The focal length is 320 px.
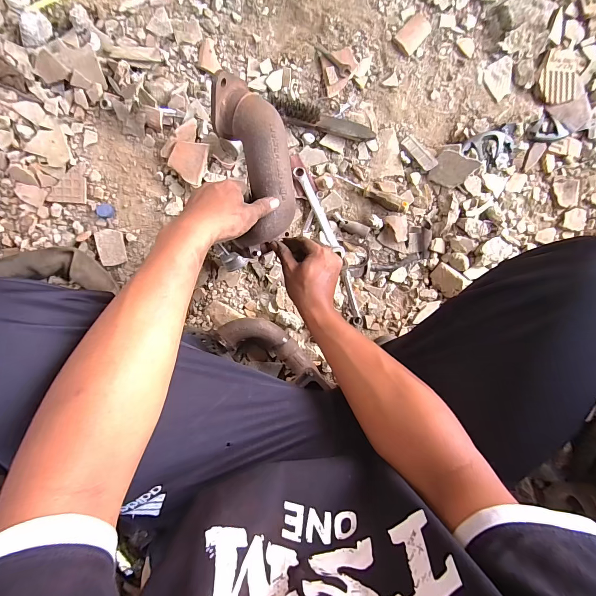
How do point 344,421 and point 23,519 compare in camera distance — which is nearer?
point 23,519

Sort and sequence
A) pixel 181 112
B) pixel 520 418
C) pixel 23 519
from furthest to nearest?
1. pixel 181 112
2. pixel 520 418
3. pixel 23 519

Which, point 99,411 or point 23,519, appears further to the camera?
point 99,411

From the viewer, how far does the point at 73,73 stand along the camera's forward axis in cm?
63.9

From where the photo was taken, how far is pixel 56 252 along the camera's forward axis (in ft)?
2.133

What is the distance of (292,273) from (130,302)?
9.19 inches

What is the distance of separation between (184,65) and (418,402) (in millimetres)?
753

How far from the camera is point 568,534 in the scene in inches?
8.59

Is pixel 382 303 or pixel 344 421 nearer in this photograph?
pixel 344 421

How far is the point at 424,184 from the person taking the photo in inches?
26.62

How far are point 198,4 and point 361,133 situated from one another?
1.376 feet

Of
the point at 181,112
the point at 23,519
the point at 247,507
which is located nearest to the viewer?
the point at 23,519

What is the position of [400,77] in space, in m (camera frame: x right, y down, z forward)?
(0.216, -0.466, 0.668)

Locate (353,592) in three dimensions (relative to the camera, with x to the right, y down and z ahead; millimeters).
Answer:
(39, 209, 225)

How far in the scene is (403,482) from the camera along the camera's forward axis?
29.1cm

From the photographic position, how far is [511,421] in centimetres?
35.2

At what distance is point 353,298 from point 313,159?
12.10 inches

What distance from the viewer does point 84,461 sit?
0.218 metres

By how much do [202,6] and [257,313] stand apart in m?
0.634

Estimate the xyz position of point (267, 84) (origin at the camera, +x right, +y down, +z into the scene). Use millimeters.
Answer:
(-64, -440, 652)

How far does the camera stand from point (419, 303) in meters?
0.702

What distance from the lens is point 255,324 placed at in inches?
25.04

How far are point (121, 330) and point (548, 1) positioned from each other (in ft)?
3.247
